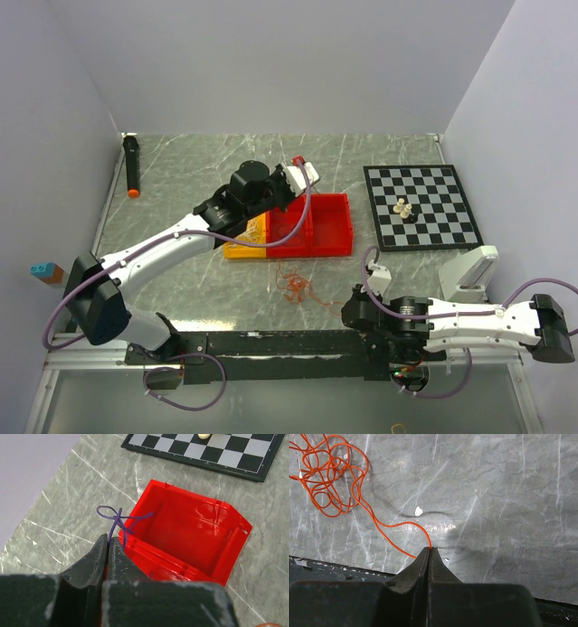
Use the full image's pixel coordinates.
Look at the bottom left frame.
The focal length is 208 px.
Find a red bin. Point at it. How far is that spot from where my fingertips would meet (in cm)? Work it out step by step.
Where the fingertips would meet: at (110, 541), depth ≈ 14.9 cm
Red bin: at (191, 496), depth ≈ 33.8 cm
Forward = object depth - fingertip depth = 33.8 - 14.9 = 18.9 cm
Right of the fingertips ≈ 12.4 cm
Down from the fingertips ≈ -5.0 cm
Total distance = √(forward² + right² + down²) = √(18.9² + 12.4² + (-5.0)²) = 23.2 cm
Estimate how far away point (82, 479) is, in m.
0.549
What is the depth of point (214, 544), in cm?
36.9
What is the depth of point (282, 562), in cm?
32.3
